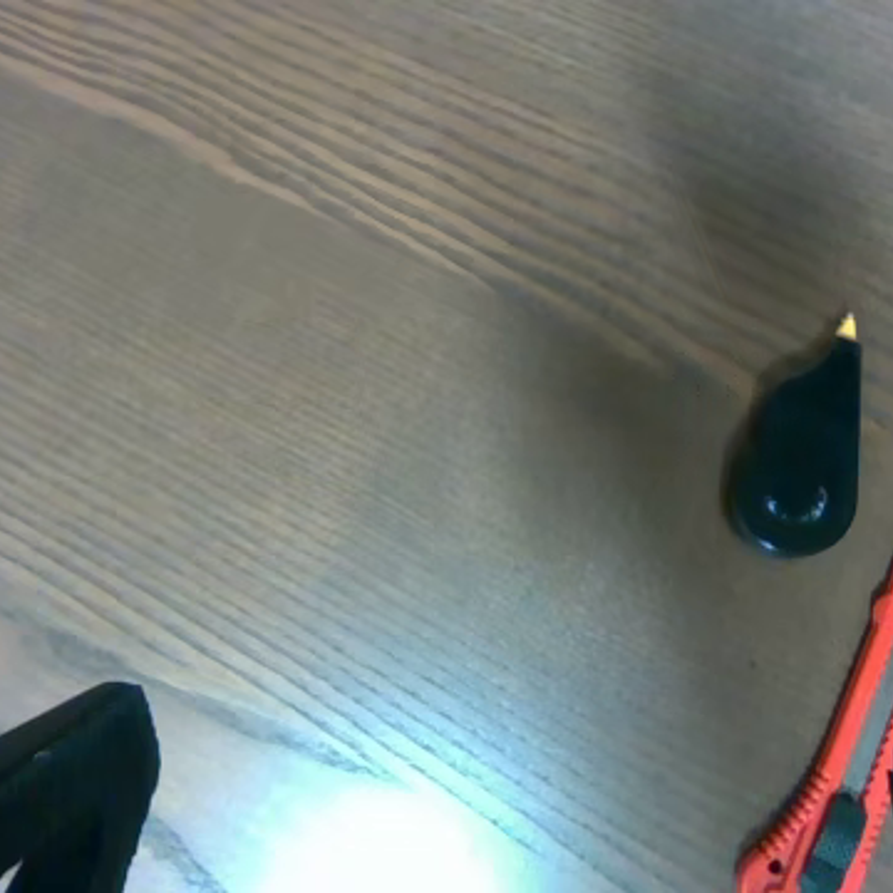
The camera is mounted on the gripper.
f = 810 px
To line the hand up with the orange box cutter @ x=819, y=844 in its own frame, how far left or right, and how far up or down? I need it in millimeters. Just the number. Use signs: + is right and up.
(103, -169)
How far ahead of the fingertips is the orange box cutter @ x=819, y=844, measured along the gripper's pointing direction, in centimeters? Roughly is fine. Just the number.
12
